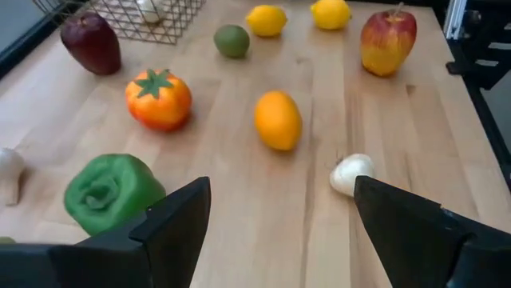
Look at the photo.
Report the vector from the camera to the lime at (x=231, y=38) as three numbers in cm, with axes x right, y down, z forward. (-4.0, -17.0, 40.7)
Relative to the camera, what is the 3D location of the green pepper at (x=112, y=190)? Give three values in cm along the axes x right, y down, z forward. (-12.1, 3.7, 21.4)
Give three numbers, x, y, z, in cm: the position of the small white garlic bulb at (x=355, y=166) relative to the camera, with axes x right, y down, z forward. (10.1, 2.1, 26.6)
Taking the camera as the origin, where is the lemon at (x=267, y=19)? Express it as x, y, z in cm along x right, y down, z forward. (1.6, -21.5, 43.7)
